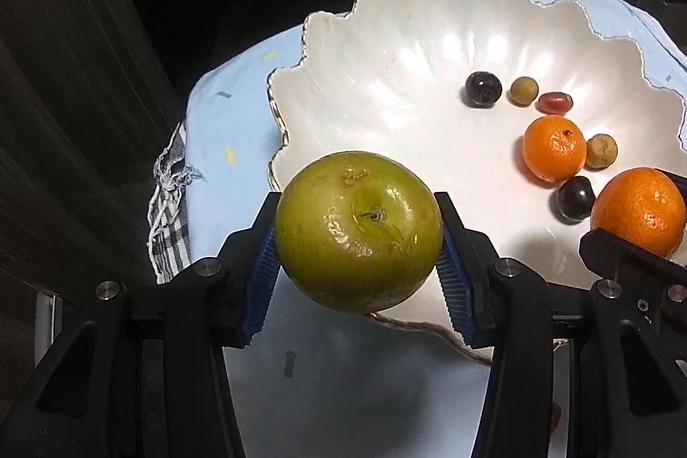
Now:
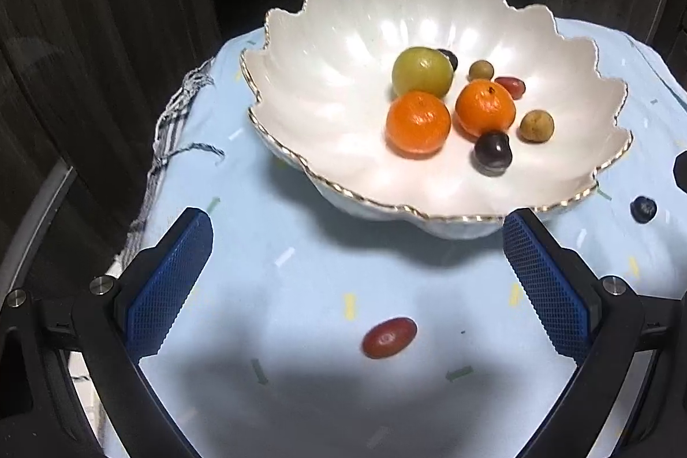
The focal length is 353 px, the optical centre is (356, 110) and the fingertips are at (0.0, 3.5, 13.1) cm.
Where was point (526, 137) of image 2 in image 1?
[593, 166]
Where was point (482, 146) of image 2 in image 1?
[565, 196]
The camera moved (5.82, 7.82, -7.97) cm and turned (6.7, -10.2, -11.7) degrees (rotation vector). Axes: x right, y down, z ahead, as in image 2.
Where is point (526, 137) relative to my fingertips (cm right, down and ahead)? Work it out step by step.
Match in image 1: (593, 166)
Lens distortion: too large to triangulate
Depth ~ 24.8 cm
Right of the camera ~ 13.0 cm
Down from the camera ~ 2.0 cm
From the fingertips = (right, down, depth) - fingertips = (13.0, 2.0, 24.8) - (0.0, 3.5, 13.1) = (13.0, -1.5, 11.7) cm
Between the fingers? no
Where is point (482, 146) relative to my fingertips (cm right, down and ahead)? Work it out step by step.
Match in image 1: (565, 196)
Lens distortion: too large to triangulate
Depth ~ 22.9 cm
Right of the camera ~ 8.6 cm
Down from the camera ~ 2.4 cm
From the fingertips = (right, down, depth) - fingertips = (8.6, 2.4, 22.9) - (0.0, 3.5, 13.1) = (8.6, -1.1, 9.8) cm
Between the fingers? no
